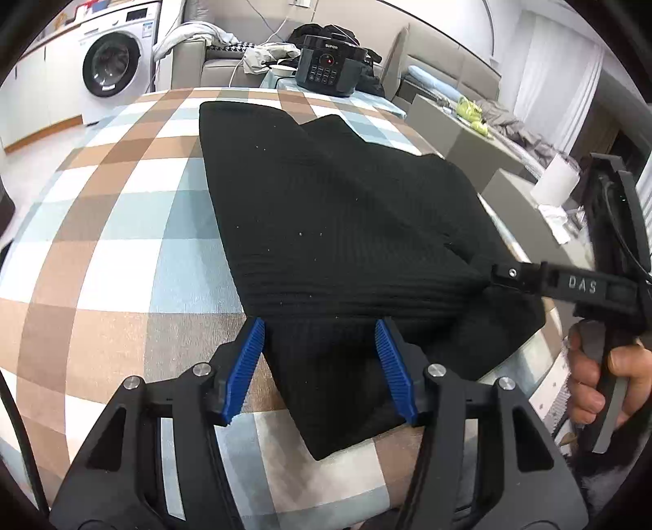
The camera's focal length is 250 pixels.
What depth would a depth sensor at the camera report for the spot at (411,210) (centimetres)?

The camera is 25.6cm from the spot at (411,210).

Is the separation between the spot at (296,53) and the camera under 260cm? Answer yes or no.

yes

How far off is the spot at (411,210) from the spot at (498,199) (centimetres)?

The distance is about 34.0cm.

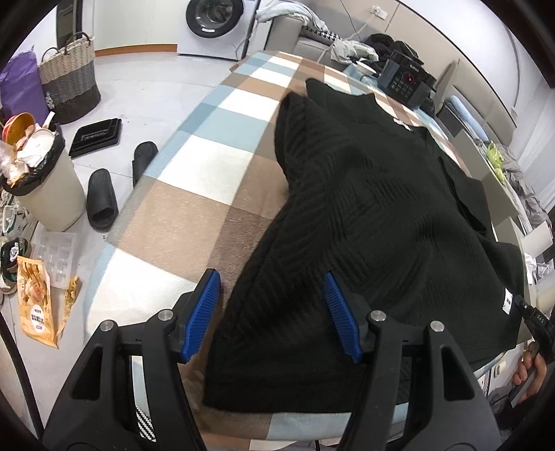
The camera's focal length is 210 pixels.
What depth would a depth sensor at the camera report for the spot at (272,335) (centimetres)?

The camera is 11.8cm from the spot at (272,335).

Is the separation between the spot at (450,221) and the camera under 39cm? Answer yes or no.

yes

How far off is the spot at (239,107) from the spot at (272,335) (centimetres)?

The distance is about 24.9cm.

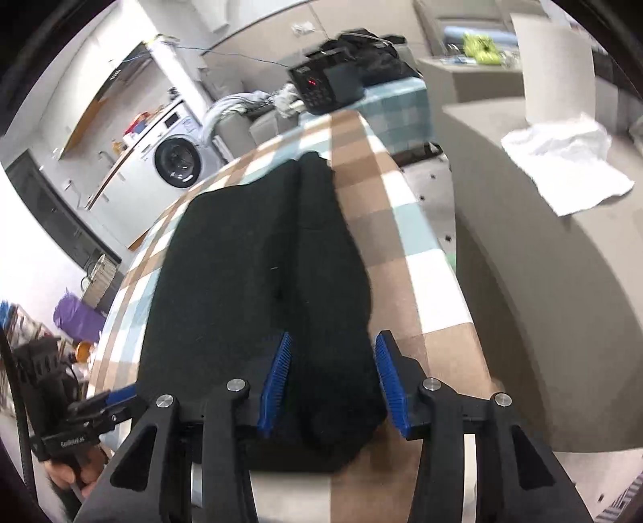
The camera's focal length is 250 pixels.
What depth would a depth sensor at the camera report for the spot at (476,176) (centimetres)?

The camera is 23.5cm from the spot at (476,176).

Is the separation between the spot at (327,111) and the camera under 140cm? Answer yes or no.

yes

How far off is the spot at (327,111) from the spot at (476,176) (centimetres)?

The distance is about 85.1cm.

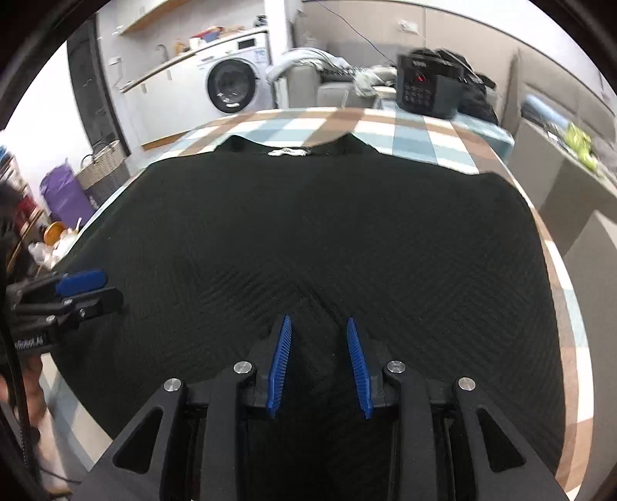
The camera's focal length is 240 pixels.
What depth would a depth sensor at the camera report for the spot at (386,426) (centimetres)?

The camera is 9.2cm from the spot at (386,426).

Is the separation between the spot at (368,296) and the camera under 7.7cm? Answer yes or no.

no

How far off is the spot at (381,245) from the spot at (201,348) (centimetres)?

The distance is about 13.7cm.

